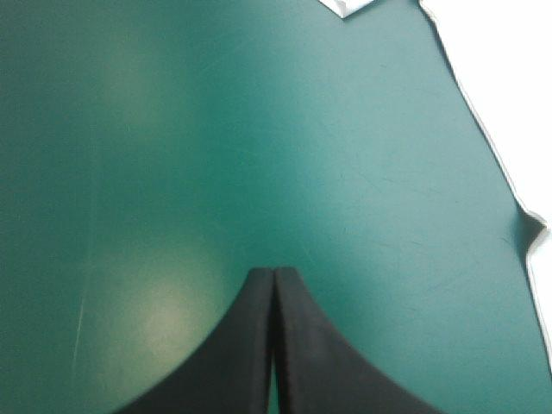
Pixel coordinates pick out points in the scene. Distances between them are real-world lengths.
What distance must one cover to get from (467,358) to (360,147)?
169 millimetres

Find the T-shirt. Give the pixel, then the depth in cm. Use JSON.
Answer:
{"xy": [509, 96], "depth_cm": 32.5}

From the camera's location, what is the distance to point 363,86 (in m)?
0.34

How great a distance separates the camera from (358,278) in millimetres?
320

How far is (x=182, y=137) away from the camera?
14.21 inches

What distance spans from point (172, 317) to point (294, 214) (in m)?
0.12

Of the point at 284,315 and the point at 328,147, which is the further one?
the point at 328,147

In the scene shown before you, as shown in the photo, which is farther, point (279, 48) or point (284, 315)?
point (279, 48)

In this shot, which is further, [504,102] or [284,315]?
[504,102]

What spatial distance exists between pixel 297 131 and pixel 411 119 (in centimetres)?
8.9

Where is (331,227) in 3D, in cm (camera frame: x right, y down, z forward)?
(4.6, 3.2, 32.9)

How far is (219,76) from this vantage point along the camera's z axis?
1.197 ft

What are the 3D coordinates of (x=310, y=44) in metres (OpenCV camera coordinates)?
(0.031, -0.118, 0.357)

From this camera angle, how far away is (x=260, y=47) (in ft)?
1.19

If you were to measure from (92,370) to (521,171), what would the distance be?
1.181ft

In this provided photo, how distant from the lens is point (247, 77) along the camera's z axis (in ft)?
1.18

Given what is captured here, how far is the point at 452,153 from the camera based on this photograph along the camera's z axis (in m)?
0.32

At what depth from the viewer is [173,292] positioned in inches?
13.35
